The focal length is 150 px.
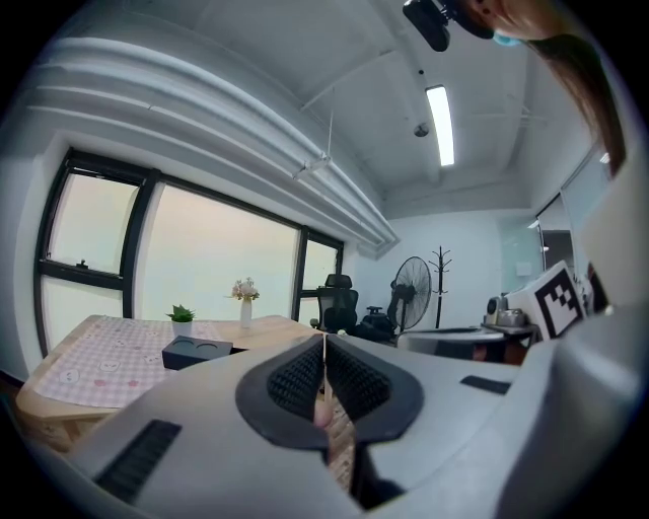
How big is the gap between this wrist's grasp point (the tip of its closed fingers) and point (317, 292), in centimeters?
181.3

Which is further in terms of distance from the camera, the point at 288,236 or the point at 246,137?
the point at 288,236

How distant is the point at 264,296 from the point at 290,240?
2.525ft

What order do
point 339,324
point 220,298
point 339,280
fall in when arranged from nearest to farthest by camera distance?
point 220,298
point 339,324
point 339,280

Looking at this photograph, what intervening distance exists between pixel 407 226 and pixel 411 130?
6.039 feet

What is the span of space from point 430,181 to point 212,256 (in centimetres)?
397.5

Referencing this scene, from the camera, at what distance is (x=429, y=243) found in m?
2.644

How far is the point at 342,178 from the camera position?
51.48 inches

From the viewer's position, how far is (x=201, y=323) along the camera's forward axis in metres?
0.789

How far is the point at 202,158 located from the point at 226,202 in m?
0.485

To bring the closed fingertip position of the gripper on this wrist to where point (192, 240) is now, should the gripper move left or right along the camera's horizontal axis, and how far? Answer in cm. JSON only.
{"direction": "left", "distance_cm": 116.6}

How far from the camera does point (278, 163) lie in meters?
1.127

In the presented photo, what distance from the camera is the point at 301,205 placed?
164.5cm

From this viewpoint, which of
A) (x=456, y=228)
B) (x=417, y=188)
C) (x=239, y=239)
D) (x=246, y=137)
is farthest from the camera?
(x=417, y=188)

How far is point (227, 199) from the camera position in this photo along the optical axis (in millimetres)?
1276

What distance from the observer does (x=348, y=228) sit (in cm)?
237.9

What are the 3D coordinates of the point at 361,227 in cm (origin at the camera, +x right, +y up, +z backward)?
(63.8, 53.8, -255.0)

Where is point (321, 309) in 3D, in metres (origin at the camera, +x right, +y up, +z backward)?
(-0.028, -0.624, -1.818)

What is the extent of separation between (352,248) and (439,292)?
1.609m

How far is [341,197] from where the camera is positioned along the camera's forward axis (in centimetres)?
162.6

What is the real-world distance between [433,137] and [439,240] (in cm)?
183.3

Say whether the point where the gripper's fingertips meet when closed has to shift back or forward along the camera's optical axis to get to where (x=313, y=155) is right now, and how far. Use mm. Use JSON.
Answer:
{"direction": "forward", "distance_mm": 918}

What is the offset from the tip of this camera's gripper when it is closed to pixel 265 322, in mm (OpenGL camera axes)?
(-463, -441, -976)

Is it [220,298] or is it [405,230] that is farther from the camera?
[405,230]

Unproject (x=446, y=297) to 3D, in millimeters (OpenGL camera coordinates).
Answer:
(2197, -695, -2277)

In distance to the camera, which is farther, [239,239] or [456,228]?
[456,228]

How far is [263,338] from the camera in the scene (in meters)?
0.810
